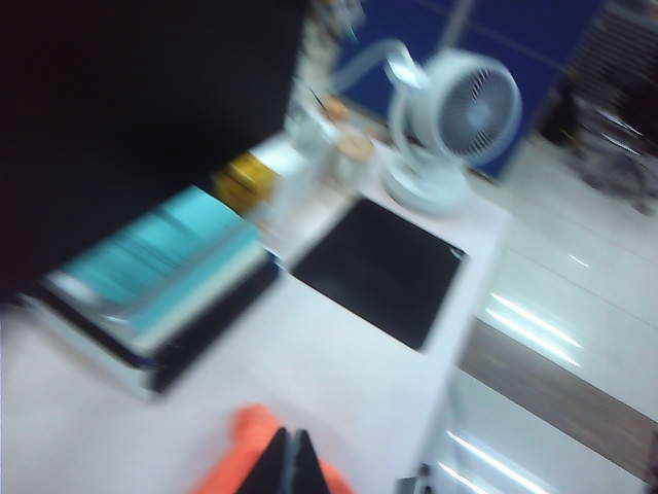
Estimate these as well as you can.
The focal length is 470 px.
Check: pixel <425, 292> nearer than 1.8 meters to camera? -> Yep.
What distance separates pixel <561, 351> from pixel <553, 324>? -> About 0.14 meters.
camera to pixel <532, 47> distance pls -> About 2.25 meters.
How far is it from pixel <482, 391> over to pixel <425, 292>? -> About 0.99 meters.
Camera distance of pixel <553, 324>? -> About 2.06 meters.
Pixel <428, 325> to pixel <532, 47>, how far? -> About 1.96 meters.
